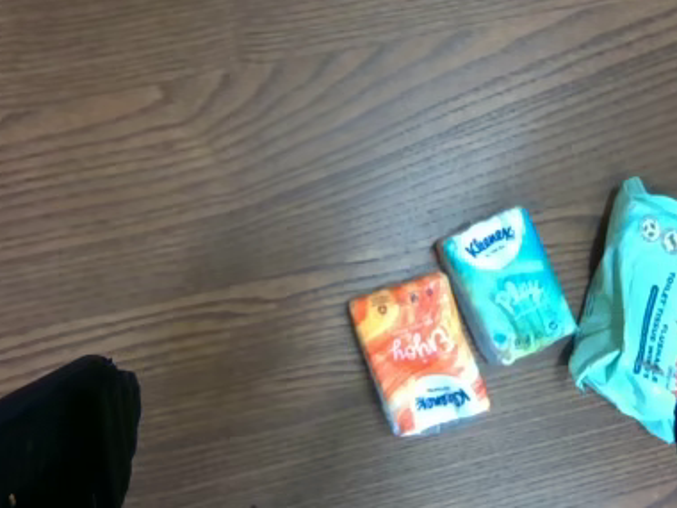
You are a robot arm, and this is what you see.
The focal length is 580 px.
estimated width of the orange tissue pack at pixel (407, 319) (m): 0.05
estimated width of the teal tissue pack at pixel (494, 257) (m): 0.05
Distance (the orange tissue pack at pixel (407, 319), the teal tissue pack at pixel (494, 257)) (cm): 6
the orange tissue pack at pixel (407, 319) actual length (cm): 7
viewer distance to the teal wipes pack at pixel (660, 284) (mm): 315
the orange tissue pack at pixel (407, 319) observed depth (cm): 29
